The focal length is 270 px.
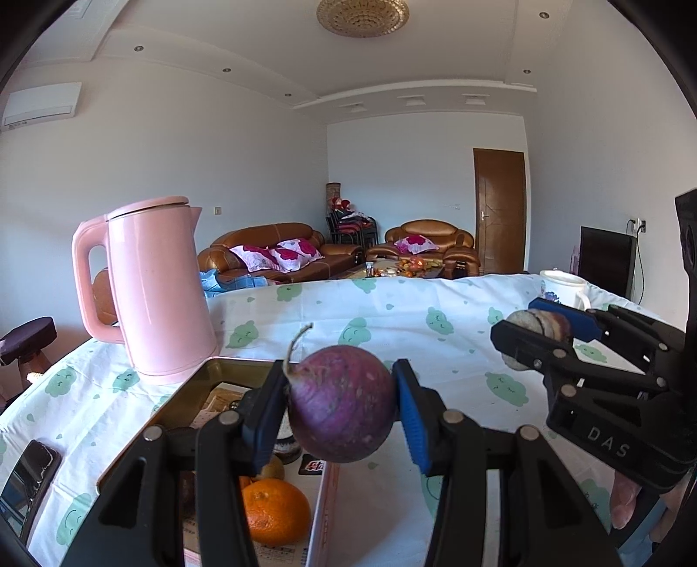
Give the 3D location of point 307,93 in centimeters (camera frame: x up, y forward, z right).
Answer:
(301.3, 304.4, -49.8)

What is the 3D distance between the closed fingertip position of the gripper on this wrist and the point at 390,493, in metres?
0.113

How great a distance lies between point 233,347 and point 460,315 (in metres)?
0.380

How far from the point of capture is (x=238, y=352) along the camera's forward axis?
14.17 inches

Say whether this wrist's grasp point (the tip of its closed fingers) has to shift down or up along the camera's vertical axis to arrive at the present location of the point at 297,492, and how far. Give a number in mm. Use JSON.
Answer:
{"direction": "down", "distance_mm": 84}

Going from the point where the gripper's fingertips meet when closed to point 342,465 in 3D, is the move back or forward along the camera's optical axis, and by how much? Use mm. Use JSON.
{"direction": "forward", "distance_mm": 52}

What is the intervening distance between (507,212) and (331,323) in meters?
4.353

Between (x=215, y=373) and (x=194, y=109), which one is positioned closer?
(x=215, y=373)

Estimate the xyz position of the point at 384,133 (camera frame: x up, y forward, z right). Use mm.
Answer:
(2855, 3952, 742)

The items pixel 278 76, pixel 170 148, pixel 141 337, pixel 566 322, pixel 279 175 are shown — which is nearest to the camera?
pixel 566 322

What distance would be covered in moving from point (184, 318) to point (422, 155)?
451.9 centimetres

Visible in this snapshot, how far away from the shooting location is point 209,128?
228.1cm

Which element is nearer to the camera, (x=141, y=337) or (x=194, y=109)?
(x=141, y=337)

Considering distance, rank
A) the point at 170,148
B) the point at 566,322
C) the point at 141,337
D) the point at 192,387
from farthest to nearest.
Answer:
1. the point at 170,148
2. the point at 141,337
3. the point at 192,387
4. the point at 566,322

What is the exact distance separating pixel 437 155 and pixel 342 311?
433.7 centimetres

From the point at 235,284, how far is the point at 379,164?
3.680 metres

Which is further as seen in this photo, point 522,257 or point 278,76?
point 522,257

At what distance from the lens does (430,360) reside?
0.325 meters

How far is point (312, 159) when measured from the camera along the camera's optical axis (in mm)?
4096

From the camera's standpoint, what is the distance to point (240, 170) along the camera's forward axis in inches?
111.18

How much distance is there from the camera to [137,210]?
226 mm

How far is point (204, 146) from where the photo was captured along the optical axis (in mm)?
2292

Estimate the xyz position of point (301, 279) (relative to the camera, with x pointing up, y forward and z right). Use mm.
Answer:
(180, 2501, -374)

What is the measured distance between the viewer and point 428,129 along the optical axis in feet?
11.907

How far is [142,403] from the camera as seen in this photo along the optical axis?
0.233 meters

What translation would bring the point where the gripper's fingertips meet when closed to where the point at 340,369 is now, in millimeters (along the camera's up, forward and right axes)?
(9, -34, 0)

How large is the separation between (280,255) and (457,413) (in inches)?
108.49
